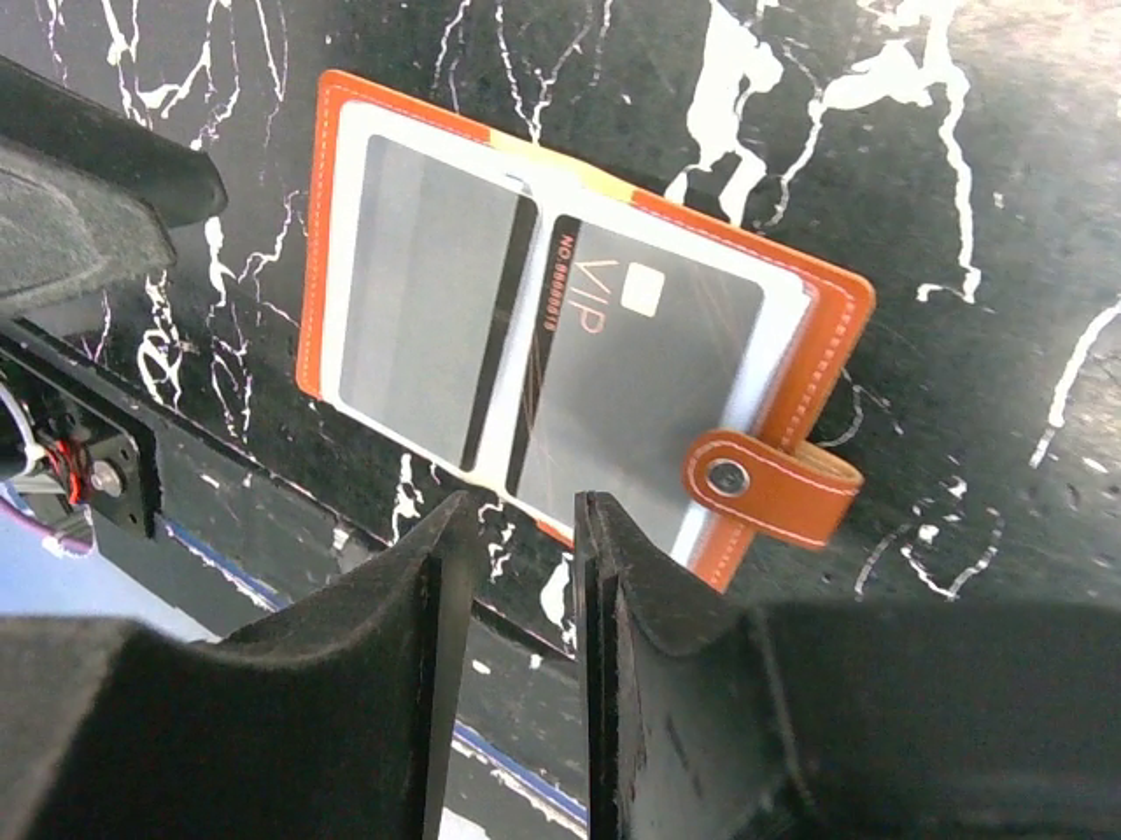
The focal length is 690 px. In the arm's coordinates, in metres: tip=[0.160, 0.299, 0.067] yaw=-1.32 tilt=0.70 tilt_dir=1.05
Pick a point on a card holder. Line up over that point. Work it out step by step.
Card holder: at (563, 333)
Going straight down, the gripper lands at: (603, 440)
Gap right in the image ~ -0.013 m
Gap up in the image ~ 0.027 m
Image right, in the arm's axes = (cos(yaw), sin(yaw)) = (cos(-1.32), sin(-1.32)) = (0.248, -0.969)
Image up, in the arm's axes = (-sin(yaw), cos(yaw)) = (0.969, 0.248)
Move = gap right * image right + gap up * image up = -0.013 * (0.248, -0.969) + 0.027 * (0.969, 0.248) = (0.023, 0.019) m
Target = tip + move = (0.160, 0.299) + (0.023, 0.019) = (0.183, 0.318) m
Distance to move = sqrt(0.023**2 + 0.019**2) = 0.030 m
Lined up already (within 0.02 m)? 0.030 >= 0.02, so no
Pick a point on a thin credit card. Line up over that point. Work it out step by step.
Thin credit card: at (643, 328)
Going straight down, the gripper lands at: (603, 440)
Gap right in the image ~ 0.009 m
Gap up in the image ~ 0.032 m
Image right, in the arm's axes = (cos(yaw), sin(yaw)) = (cos(-1.32), sin(-1.32)) = (0.248, -0.969)
Image up, in the arm's axes = (-sin(yaw), cos(yaw)) = (0.969, 0.248)
Move = gap right * image right + gap up * image up = 0.009 * (0.248, -0.969) + 0.032 * (0.969, 0.248) = (0.033, -0.001) m
Target = tip + move = (0.160, 0.299) + (0.033, -0.001) = (0.193, 0.298) m
Distance to move = sqrt(0.033**2 + (-0.001)**2) = 0.033 m
Lined up already (within 0.02 m)? 0.033 >= 0.02, so no
